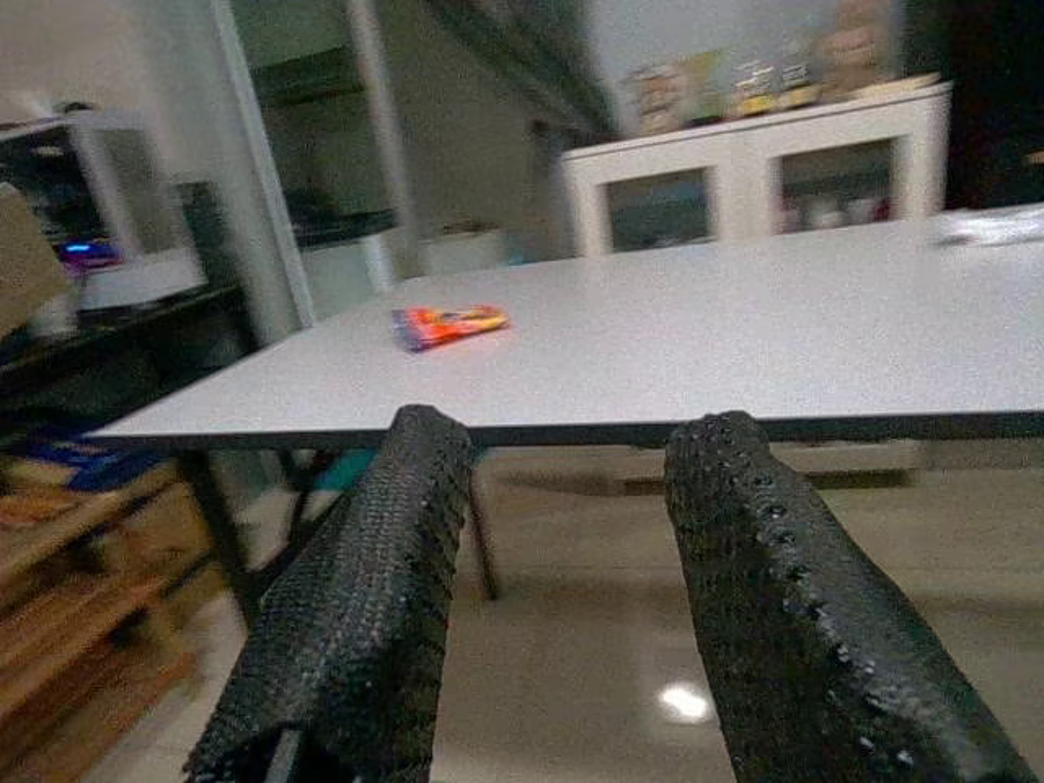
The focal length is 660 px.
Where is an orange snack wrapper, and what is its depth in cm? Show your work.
Pixel: (449, 323)
Opposite edges: (394, 329), (505, 327)
Apparent size = √((505 − 394)² + (329 − 327)²) = 111 px
Actual size ≈ 13.1 cm
Distance = focal length × actual size ÷ apparent size = 660 × 13.1 ÷ 111 = 77.9 cm
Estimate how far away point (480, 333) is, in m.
0.77
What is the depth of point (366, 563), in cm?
6.4
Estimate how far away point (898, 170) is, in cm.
123.5
